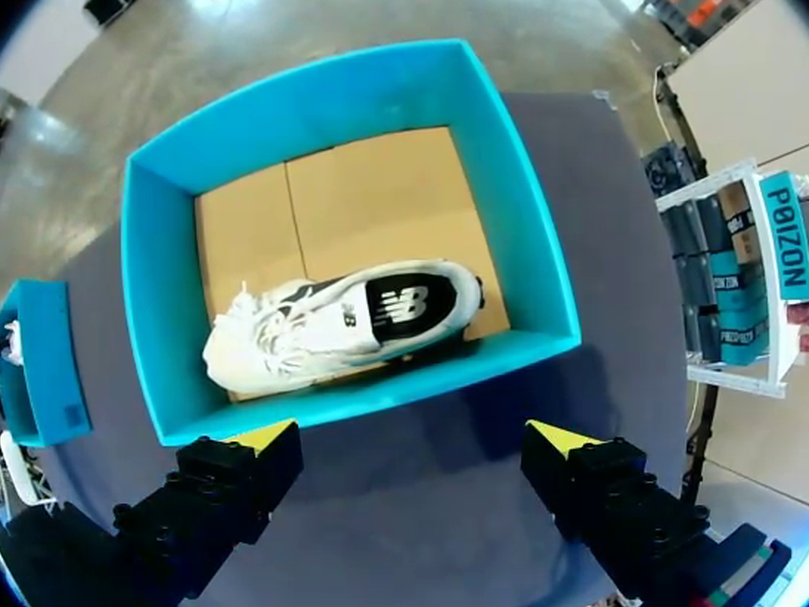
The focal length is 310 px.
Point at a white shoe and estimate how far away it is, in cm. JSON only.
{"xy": [350, 328], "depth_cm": 23.3}
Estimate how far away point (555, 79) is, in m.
1.112
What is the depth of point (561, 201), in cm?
35.7
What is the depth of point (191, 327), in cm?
29.1
